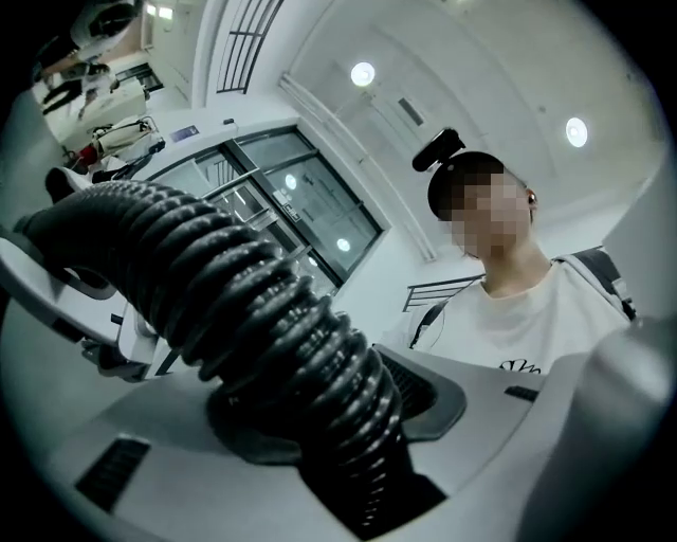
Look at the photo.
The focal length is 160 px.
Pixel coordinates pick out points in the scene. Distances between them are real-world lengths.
Prompt: How far apart, point to point, are the spot at (295,220) and the spot at (400,266)?
Response: 2.65 meters

Prompt: Give me the depth of the spot at (361,284).
Response: 3.03 meters

Prompt: Checking: how far is the spot at (362,154) from my camera right now?
Response: 3.38 meters

